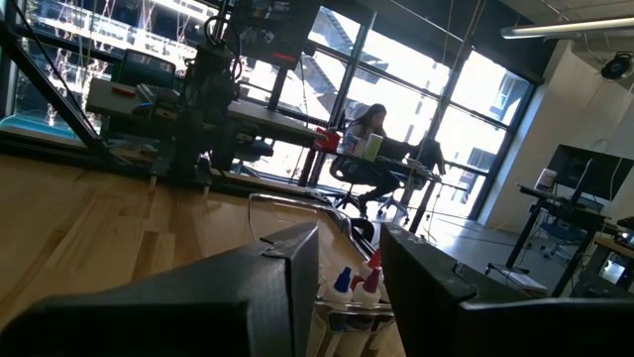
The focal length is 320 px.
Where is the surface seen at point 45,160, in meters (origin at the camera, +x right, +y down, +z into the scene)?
(-0.520, -0.038, 0.598)

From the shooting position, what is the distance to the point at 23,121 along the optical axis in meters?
2.741

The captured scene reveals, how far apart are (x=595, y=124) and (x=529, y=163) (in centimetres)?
108.1

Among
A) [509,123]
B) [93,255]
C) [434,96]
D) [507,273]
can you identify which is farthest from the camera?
[509,123]

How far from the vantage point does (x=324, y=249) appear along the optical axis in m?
0.639

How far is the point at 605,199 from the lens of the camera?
2.458 metres

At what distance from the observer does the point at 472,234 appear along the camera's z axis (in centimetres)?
438.7

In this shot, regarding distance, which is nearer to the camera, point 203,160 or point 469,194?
point 203,160

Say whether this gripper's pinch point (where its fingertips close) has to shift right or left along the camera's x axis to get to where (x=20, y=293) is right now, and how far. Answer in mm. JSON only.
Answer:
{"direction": "left", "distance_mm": 308}

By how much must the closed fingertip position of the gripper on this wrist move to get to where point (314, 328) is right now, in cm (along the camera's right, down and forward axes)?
(-1.9, 12.4, 20.0)

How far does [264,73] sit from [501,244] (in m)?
3.773

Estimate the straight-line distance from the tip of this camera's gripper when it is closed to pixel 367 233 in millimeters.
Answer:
665

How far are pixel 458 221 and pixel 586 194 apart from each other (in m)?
2.126

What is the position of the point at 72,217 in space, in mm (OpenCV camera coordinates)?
(-360, 54, 459)

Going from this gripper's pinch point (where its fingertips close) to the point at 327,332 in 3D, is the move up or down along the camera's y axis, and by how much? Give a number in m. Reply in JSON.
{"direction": "down", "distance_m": 0.124}

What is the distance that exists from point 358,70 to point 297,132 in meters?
2.721

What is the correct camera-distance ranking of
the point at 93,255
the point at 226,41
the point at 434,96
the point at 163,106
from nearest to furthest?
the point at 93,255 → the point at 163,106 → the point at 226,41 → the point at 434,96

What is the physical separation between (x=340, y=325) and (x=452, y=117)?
4.388 m

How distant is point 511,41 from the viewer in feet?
13.036

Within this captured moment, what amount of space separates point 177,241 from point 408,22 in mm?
3852

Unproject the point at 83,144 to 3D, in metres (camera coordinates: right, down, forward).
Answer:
(-0.502, -0.076, 0.670)

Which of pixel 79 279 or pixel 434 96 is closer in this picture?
pixel 79 279

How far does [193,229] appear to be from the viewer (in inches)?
21.47

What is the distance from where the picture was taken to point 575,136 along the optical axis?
14.627 feet

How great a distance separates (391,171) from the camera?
112.20 inches

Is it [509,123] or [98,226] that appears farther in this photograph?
[509,123]

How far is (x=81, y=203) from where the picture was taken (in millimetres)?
501
